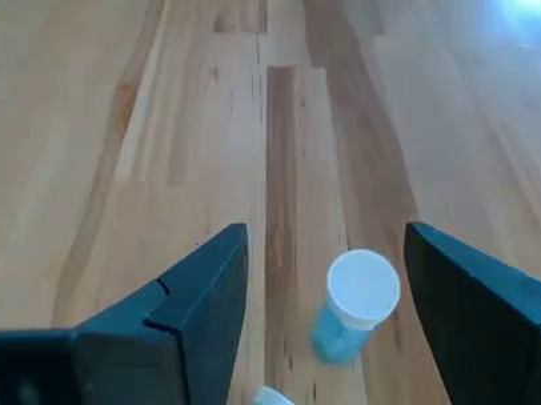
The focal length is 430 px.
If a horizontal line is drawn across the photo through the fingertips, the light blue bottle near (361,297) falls below it.
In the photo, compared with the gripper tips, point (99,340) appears lower.
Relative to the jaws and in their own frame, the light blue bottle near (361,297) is 13 millimeters to the right, 40 millimeters down and 28 millimeters forward.
